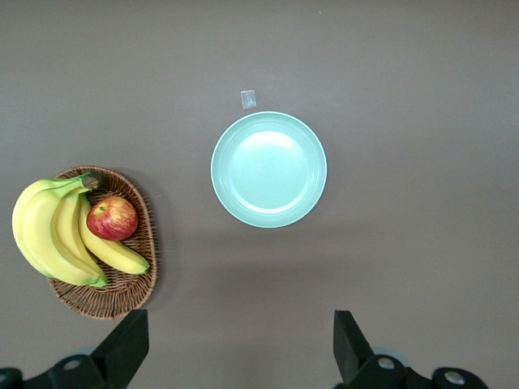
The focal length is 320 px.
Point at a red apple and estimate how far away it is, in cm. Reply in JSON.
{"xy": [112, 219], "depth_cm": 51.5}
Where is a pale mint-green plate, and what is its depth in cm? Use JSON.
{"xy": [269, 158], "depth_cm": 55.2}
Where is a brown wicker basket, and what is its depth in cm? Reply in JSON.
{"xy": [125, 293], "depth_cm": 57.6}
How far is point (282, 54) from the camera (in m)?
0.53
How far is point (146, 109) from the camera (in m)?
0.55
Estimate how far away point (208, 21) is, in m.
0.53
